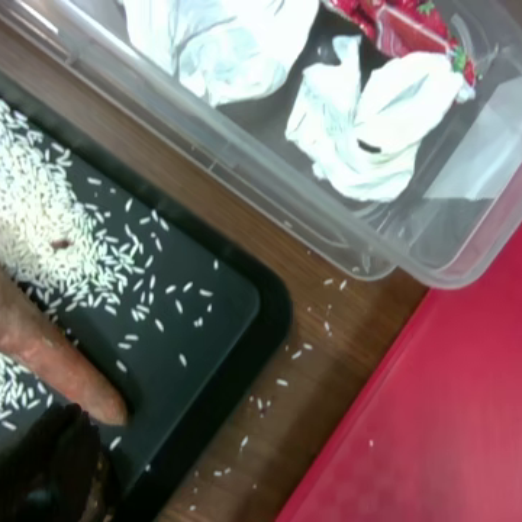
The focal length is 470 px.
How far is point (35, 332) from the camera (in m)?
0.220
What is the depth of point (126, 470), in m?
0.253
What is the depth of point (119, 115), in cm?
24.0
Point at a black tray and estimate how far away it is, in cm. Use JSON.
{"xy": [183, 399], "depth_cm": 25.8}
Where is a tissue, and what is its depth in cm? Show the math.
Position in the image: (357, 129)
Edge pixels: (325, 179), (397, 58)
Size in pixels = √((397 − 325)² + (179 − 58)²) = 141 px
Physical size ≈ 7.7 cm
Distance = focal length × physical size / size in pixels = 470 × 7.7 / 141 = 25.7 cm
